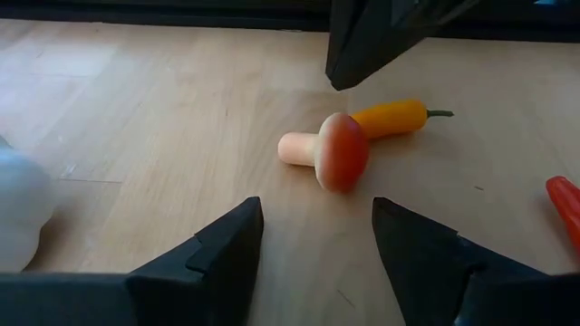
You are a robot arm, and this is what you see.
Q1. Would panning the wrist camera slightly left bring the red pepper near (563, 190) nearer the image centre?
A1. no

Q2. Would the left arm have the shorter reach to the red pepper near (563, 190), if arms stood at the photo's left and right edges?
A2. no

